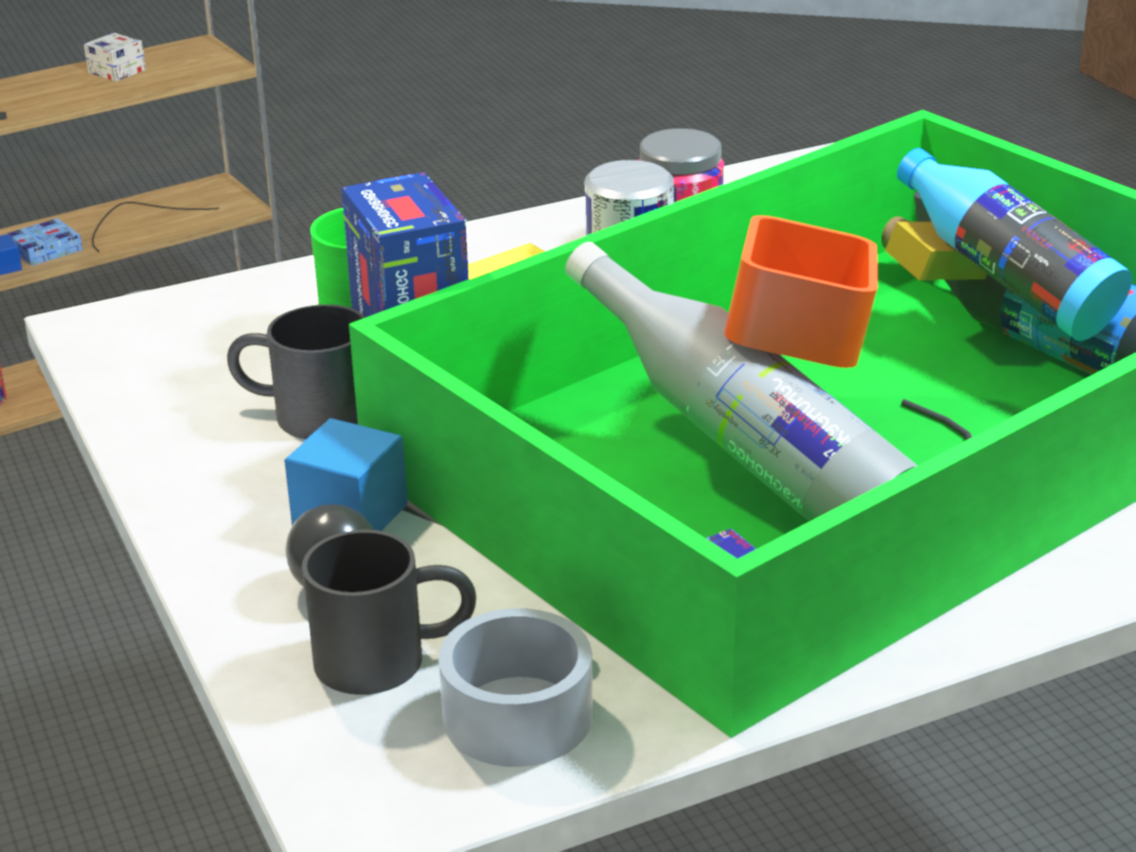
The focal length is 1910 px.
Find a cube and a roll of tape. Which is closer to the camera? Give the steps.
Cube: pixel (348, 472), depth ≈ 129.9 cm
Roll of tape: pixel (516, 717), depth ≈ 111.1 cm
Comparison: 111.1 < 129.9
Closer to the camera: roll of tape
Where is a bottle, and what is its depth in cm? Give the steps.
Pixel: (1020, 244)
Edges: (902, 160), (1115, 314)
Size in the image = √((1115 - 902)² + (314 - 160)²) = 263 px
True size ≈ 20.9 cm
Distance = focal length · true size / size in the image = 1910 · 20.9 / 263 = 151.8 cm
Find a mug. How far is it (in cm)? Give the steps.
Pixel: (374, 621)
Edges: (307, 618), (475, 599)
Size in the image = √((475 - 307)² + (618 - 599)²) = 169 px
True size ≈ 10.5 cm
Distance = focal length · true size / size in the image = 1910 · 10.5 / 169 = 118.7 cm
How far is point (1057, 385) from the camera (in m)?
1.49
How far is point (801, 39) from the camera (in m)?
4.30
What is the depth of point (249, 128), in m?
3.92
